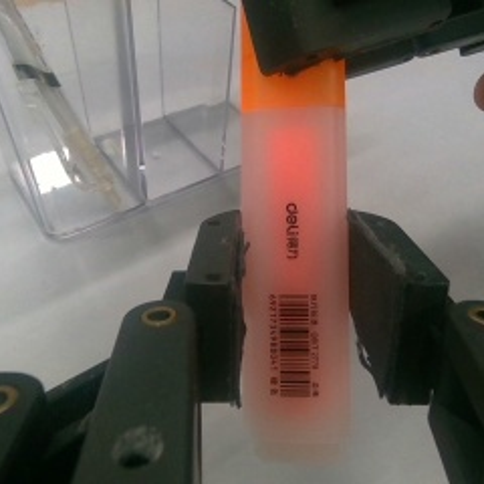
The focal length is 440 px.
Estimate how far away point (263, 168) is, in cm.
9.2
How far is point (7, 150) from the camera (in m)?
0.171
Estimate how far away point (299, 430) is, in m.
0.088
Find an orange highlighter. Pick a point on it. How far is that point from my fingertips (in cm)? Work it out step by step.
Where the fingertips would meet: at (289, 249), depth ≈ 11.2 cm
Orange highlighter: at (295, 372), depth ≈ 8.9 cm
Ahead = object depth - fingertip depth = 8.9 - 11.2 = -2.3 cm
Right of the fingertips ≈ -0.1 cm
Down from the fingertips ≈ 2.4 cm
Straight-line distance = sqrt(ahead^2 + right^2 + down^2) = sqrt((-2.3)^2 + (-0.1)^2 + 2.4^2) = 3.3 cm
